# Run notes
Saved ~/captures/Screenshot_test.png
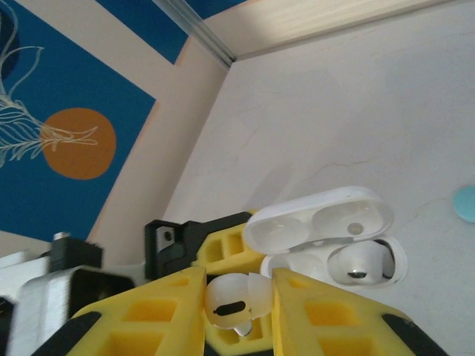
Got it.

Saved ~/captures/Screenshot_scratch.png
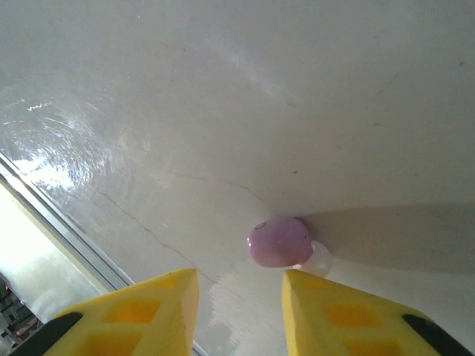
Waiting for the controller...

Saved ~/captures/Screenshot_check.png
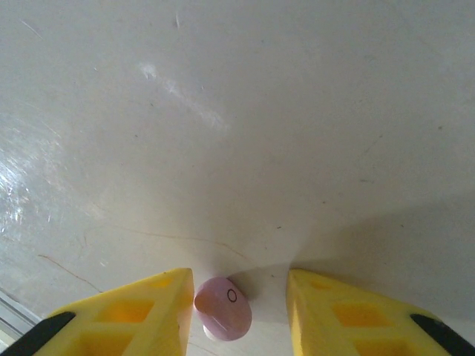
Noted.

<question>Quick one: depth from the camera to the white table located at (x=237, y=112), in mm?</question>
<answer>71</answer>
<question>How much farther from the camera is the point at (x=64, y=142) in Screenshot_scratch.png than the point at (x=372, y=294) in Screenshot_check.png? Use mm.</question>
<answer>83</answer>
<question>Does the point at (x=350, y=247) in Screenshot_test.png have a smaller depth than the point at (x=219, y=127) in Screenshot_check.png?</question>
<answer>no</answer>
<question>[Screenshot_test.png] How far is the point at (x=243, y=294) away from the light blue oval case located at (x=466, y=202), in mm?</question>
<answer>349</answer>
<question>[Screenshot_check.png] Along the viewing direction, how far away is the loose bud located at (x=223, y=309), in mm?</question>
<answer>90</answer>
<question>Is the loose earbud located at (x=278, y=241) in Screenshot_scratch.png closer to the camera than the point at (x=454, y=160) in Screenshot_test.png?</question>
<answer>yes</answer>
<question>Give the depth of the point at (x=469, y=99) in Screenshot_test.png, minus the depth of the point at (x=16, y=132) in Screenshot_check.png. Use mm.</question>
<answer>286</answer>
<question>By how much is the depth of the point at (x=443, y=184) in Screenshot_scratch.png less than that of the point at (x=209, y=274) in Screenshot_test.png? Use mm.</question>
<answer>71</answer>
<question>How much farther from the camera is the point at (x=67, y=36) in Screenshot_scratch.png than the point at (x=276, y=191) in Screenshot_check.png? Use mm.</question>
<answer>32</answer>
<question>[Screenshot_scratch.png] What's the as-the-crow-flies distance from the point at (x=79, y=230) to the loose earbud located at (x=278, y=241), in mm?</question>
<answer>178</answer>
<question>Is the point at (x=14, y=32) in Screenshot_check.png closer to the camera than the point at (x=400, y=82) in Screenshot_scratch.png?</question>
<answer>no</answer>
